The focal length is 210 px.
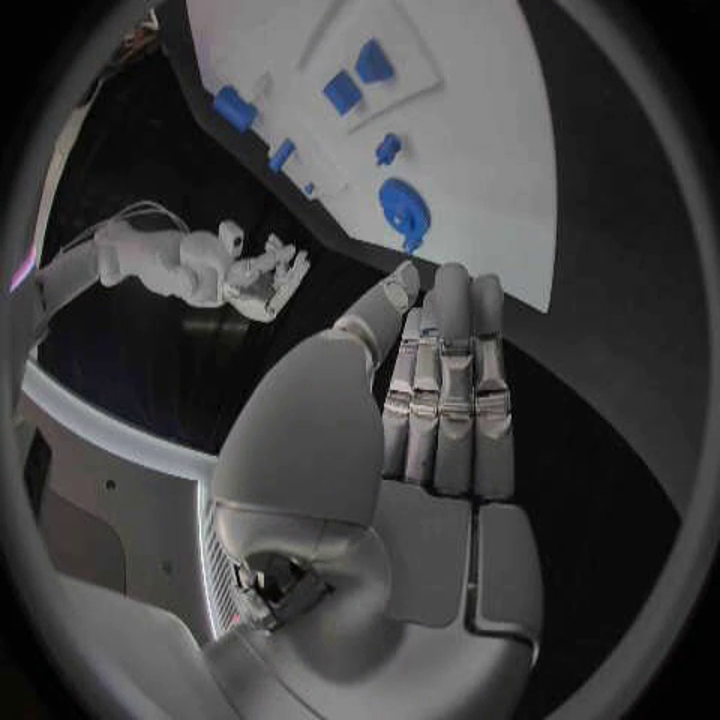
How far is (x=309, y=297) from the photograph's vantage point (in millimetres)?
1238

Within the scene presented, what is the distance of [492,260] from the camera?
0.504 ft

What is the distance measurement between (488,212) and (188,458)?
209.3cm

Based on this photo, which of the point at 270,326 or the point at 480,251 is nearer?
the point at 480,251

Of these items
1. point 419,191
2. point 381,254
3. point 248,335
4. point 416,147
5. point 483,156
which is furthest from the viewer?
point 248,335

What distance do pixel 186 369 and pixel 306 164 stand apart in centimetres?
147.8

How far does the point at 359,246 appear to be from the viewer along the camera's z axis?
0.45m

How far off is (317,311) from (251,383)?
73.9cm

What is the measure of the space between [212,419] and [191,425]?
0.663 feet

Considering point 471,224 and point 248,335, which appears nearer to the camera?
point 471,224

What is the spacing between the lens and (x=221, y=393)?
4.358 feet

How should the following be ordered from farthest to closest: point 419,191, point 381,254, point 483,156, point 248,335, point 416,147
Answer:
point 248,335 > point 381,254 > point 419,191 > point 416,147 > point 483,156

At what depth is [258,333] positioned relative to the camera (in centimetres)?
130.4

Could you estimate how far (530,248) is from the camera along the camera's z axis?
10.7 cm

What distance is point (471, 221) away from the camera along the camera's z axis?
0.14 m

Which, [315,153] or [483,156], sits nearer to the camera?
[483,156]

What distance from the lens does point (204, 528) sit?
3.363ft

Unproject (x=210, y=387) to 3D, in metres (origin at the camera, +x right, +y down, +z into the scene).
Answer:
(-1.127, 0.163, 1.265)

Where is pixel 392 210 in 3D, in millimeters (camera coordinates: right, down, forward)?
(31, -122, 186)

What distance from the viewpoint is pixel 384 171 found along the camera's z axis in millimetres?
162

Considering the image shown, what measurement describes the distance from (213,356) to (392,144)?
150.7cm

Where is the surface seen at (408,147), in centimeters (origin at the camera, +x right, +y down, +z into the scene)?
(3.5, -12.7, 11.8)

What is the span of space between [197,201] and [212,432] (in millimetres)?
1425
